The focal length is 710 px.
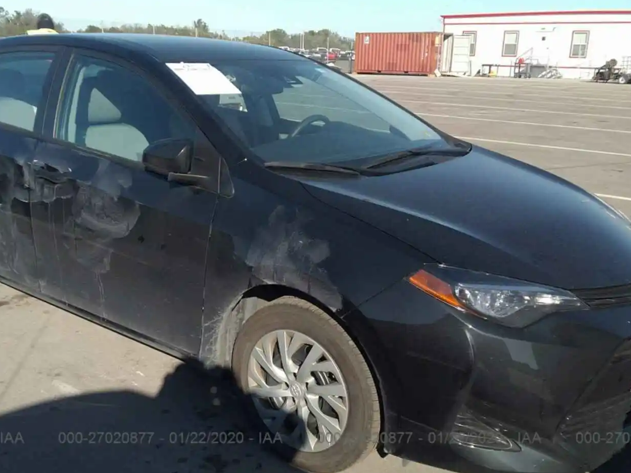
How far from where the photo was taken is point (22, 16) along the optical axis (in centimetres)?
2977

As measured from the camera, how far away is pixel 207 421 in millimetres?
3355

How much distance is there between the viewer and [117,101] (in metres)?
3.58

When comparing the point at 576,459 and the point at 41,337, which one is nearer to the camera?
the point at 576,459

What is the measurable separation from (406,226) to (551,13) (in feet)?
165

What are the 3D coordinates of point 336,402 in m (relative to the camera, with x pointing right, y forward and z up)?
(0.09, 2.85, -0.67)

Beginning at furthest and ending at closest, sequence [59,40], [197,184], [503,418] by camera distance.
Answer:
[59,40] > [197,184] > [503,418]

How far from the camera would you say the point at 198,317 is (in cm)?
319

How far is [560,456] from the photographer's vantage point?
2.59 m

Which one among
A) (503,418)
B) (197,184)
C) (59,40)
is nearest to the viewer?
(503,418)

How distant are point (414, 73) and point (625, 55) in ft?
44.3

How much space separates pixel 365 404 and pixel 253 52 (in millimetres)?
2309

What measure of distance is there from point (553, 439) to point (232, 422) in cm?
148

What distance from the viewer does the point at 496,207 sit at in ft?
10.2

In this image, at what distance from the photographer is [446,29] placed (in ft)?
178

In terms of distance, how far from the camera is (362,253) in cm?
270

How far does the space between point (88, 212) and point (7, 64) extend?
1.41 meters

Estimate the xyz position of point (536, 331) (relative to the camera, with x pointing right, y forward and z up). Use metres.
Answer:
(0.78, 2.52, -0.34)

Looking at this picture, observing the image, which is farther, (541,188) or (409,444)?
(541,188)

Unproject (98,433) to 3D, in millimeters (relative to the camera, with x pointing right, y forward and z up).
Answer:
(-990, 3216, -903)

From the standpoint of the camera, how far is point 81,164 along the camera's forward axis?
3.54 m

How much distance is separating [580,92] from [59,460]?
30956mm

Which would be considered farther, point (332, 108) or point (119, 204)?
point (332, 108)
